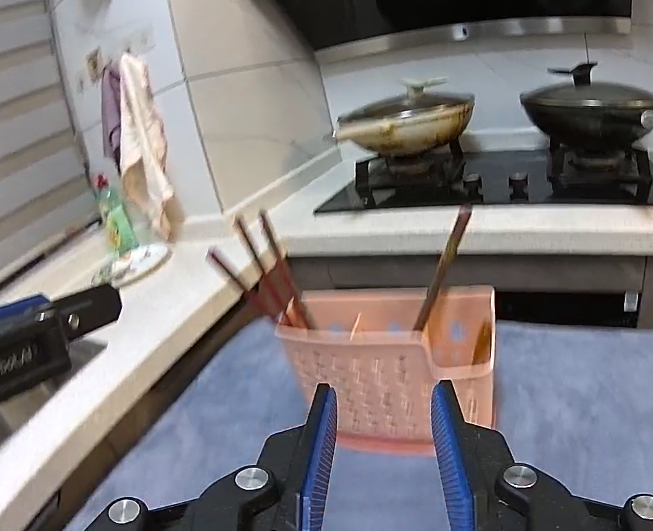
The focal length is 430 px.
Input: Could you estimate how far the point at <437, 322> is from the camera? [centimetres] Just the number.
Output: 37.4
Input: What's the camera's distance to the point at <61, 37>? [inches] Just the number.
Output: 35.1
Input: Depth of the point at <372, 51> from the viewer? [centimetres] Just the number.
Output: 111.5
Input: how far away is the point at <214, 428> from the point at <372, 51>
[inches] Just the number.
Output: 41.7
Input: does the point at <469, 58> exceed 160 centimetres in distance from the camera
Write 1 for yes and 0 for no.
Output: 0
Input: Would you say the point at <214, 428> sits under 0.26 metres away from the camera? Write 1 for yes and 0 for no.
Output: 0
